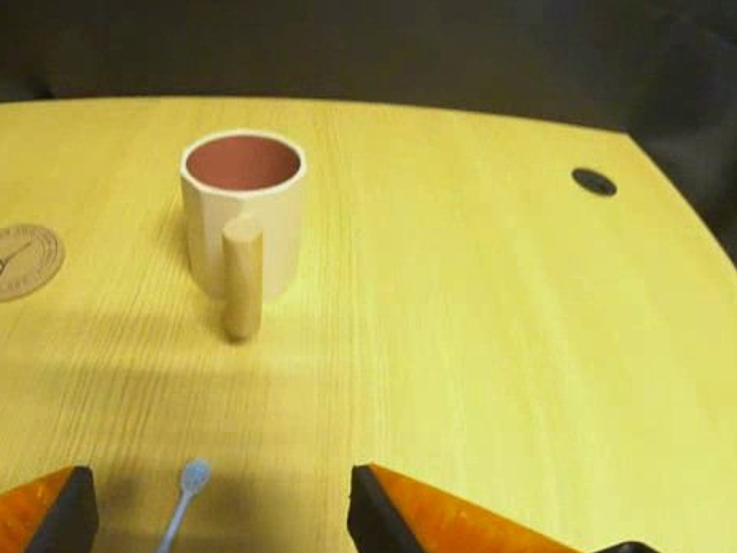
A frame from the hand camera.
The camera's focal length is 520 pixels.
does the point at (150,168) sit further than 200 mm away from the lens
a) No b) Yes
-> b)
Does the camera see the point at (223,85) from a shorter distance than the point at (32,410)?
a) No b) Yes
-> a)
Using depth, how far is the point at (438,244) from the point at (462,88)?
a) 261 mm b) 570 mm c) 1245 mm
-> a)
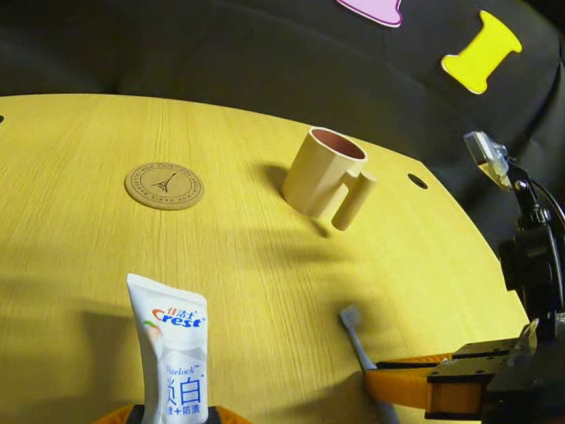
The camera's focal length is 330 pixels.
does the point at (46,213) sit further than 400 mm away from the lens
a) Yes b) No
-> b)
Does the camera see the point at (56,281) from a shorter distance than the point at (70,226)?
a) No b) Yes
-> b)
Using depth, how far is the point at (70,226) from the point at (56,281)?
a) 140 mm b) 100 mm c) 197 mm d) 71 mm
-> d)
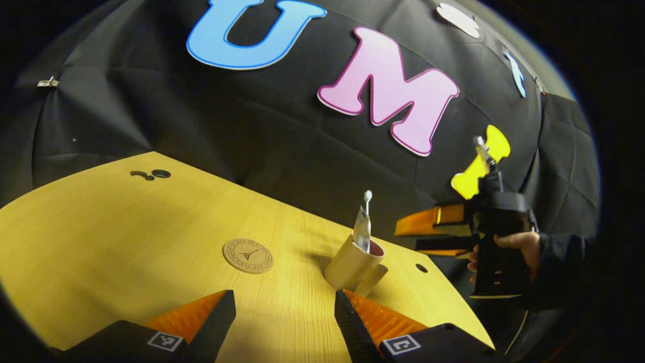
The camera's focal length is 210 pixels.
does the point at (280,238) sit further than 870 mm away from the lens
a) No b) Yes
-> a)
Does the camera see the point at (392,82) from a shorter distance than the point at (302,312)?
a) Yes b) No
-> b)
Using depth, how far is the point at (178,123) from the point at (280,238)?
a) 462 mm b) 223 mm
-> a)
